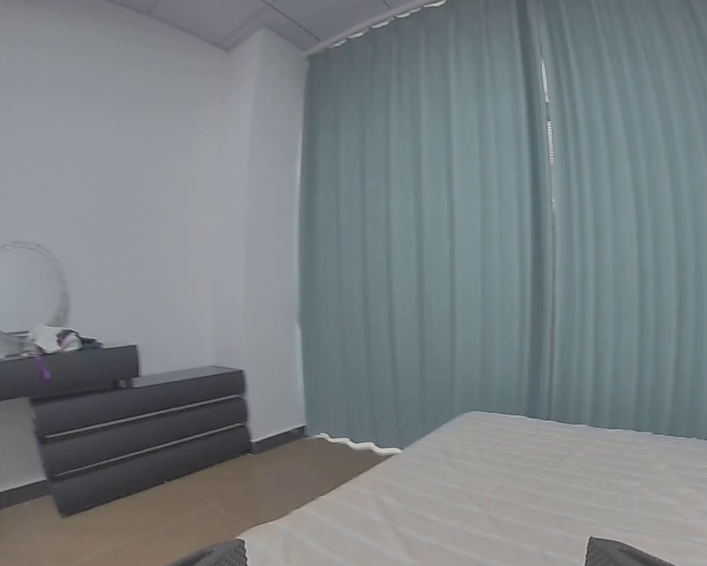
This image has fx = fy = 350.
Estimate the camera's range to the point at (x=257, y=68). Report lengths in feet. Answer in JSON.
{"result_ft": 7.8}
From where this photo was taken, how far away is the point at (x=520, y=172), in feet? Answer in JSON.
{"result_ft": 5.5}
How far back from the lens is the point at (x=216, y=293), in feet? Answer in JSON.
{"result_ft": 7.7}
If I'm looking through this camera, how far away is the point at (x=310, y=346), in feet? Answer in JSON.
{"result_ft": 8.1}
